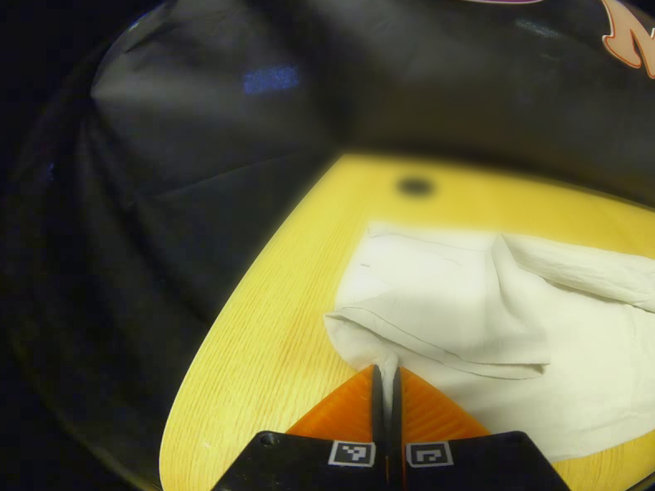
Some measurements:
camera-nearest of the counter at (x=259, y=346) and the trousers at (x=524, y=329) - the trousers
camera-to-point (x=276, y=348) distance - 185 mm
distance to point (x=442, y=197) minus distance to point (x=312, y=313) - 113 mm
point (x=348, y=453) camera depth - 58 mm
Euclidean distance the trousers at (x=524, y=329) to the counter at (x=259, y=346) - 197 mm
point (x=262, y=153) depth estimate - 401 mm
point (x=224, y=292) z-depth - 513 mm
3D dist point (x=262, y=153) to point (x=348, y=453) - 432 mm
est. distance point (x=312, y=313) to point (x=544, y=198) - 375 mm
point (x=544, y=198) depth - 297 mm
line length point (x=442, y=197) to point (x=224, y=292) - 448 mm
